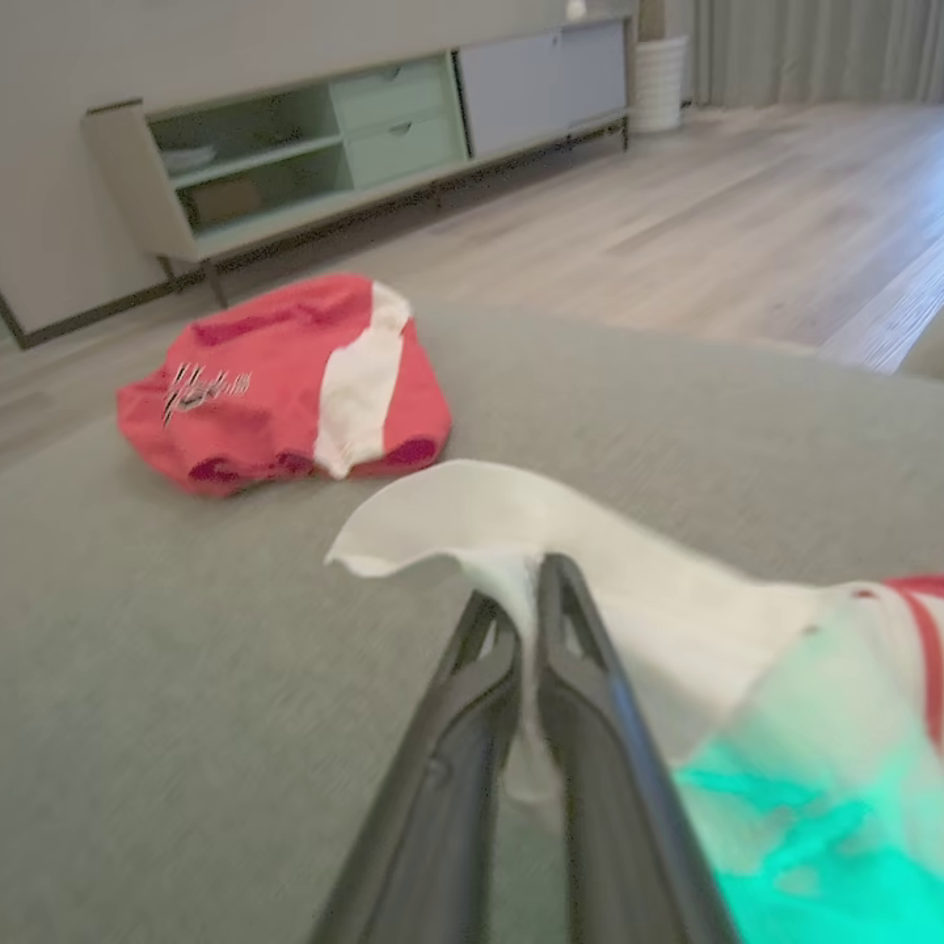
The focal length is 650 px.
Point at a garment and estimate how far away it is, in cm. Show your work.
Pixel: (291, 391)
Opposite edges: (117, 404), (429, 366)
Apparent size = √((429 - 117)² + (404 - 366)²) = 314 px
Actual size ≈ 17.2 cm
Distance from the camera = focal length · actual size / apparent size = 650 · 17.2 / 314 = 35.6 cm
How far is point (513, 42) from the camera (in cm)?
210.7
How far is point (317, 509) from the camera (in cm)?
28.7
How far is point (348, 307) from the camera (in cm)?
44.0
